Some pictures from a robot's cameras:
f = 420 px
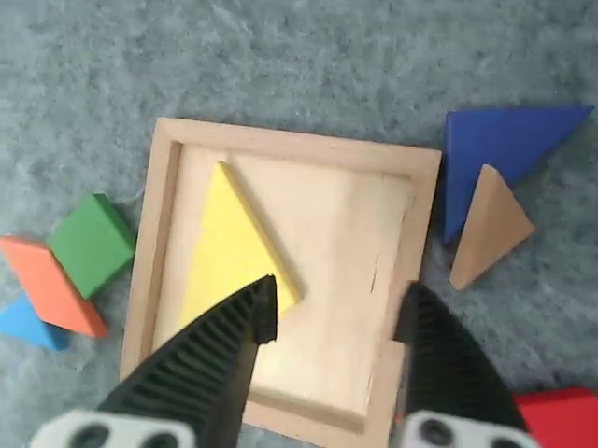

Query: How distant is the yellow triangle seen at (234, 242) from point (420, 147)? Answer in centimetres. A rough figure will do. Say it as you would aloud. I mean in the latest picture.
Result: nine centimetres
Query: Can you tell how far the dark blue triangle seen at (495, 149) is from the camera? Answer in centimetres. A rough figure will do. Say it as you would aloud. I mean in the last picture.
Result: sixteen centimetres
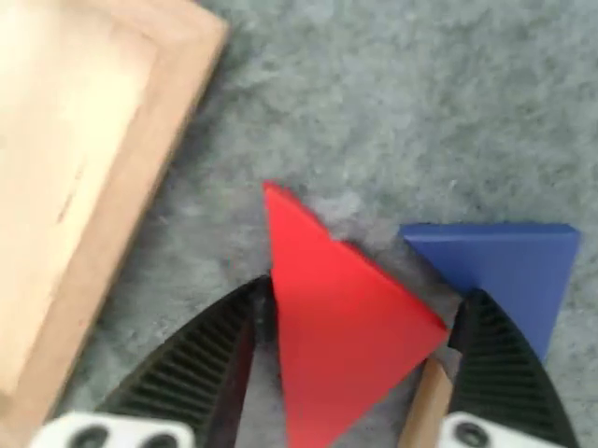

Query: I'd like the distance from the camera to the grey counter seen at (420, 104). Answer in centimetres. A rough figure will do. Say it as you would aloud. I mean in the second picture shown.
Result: twelve centimetres
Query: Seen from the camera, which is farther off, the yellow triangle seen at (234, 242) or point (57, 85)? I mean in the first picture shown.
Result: point (57, 85)
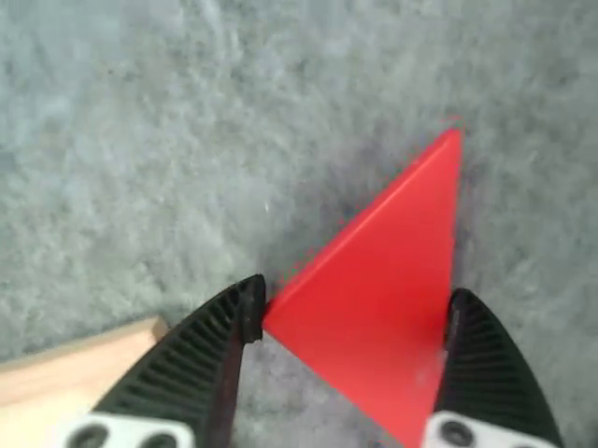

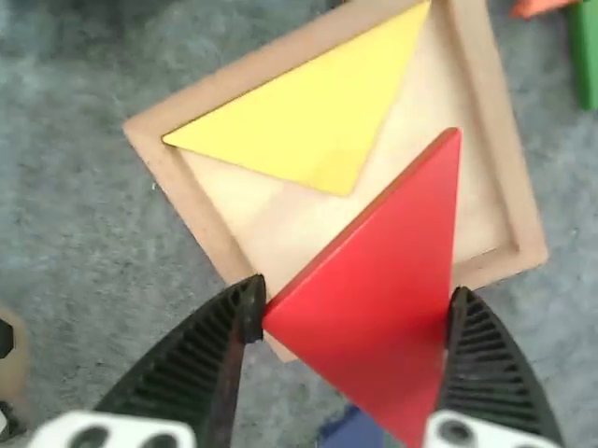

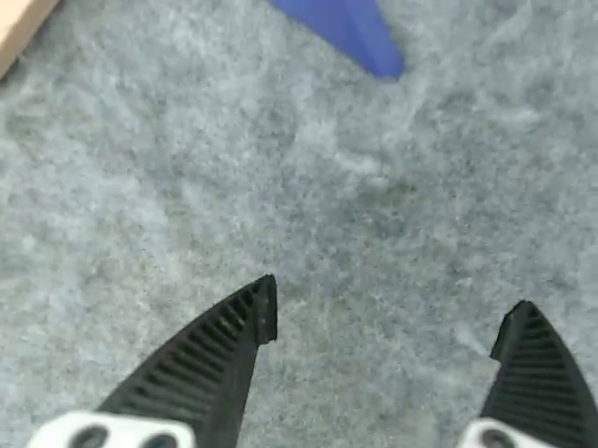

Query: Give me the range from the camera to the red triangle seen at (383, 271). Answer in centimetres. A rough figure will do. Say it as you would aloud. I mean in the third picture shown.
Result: eleven centimetres
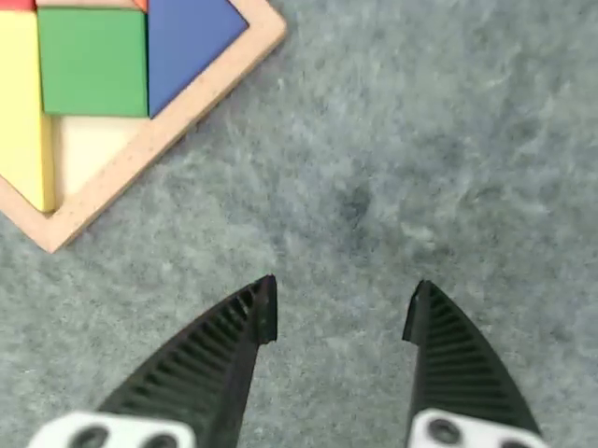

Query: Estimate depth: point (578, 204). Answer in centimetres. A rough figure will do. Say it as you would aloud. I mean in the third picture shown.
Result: twelve centimetres
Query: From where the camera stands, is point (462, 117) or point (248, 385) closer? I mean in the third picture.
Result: point (462, 117)
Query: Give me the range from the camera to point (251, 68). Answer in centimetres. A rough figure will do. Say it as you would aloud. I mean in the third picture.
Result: twelve centimetres
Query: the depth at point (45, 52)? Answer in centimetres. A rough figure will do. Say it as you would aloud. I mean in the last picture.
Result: fifteen centimetres
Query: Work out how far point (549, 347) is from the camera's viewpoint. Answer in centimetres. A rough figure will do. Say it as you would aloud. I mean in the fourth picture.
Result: twenty-three centimetres
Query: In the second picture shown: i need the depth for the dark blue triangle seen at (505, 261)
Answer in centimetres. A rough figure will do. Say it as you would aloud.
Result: twelve centimetres
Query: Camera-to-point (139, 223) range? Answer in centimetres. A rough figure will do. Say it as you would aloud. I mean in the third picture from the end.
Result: eighteen centimetres
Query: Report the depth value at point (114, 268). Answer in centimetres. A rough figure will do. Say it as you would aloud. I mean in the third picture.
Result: thirteen centimetres
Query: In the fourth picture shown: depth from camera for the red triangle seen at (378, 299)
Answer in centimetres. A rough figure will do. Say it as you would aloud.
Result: twelve centimetres
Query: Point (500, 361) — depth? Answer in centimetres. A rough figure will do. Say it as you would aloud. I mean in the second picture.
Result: nine centimetres
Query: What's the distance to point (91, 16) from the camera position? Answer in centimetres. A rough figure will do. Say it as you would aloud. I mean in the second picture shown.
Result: nine centimetres
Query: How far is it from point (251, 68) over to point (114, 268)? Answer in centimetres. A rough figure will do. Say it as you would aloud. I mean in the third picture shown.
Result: seven centimetres
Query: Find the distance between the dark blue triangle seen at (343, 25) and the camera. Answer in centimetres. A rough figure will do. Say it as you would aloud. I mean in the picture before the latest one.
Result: twelve centimetres
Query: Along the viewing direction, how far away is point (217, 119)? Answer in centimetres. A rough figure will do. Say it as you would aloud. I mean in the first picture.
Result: twenty centimetres
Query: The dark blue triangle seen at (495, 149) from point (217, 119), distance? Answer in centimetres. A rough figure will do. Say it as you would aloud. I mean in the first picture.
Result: twelve centimetres
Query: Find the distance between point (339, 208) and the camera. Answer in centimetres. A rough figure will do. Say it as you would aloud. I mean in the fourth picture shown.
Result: eighteen centimetres
